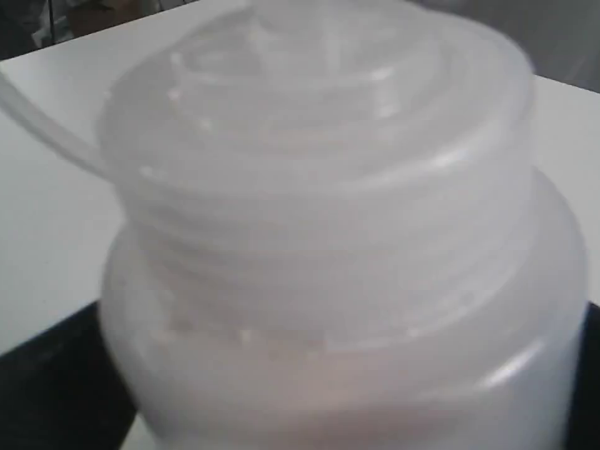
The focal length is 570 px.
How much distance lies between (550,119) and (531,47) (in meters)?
0.89

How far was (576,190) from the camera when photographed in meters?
0.32

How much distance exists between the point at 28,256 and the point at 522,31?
3.662 feet

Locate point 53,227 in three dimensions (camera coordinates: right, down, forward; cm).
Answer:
(-15.3, 0.1, 37.0)

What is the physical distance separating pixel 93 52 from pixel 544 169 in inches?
19.28

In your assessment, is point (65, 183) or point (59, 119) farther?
point (59, 119)

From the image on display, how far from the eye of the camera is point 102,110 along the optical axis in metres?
0.50

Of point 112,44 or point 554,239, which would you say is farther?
point 112,44

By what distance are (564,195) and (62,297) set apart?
28.3 cm

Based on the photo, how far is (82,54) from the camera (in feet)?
2.04

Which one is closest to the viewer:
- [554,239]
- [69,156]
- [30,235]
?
[554,239]

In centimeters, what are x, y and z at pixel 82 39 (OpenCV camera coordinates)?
(-24.7, -21.2, 66.5)

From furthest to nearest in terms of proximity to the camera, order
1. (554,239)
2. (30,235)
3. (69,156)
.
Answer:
(69,156) > (30,235) > (554,239)

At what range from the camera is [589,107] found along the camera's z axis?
39.6cm

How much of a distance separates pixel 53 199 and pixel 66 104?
161 millimetres

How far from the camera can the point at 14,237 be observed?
367mm

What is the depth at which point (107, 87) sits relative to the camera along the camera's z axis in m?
0.54

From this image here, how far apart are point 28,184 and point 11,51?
2.79 metres

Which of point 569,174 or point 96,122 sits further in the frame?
point 96,122

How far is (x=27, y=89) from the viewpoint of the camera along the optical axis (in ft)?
1.84

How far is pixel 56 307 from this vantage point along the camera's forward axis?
0.31 m

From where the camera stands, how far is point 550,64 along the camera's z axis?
1138 mm

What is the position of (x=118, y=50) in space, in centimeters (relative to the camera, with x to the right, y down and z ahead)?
(-19.4, -18.7, 62.1)
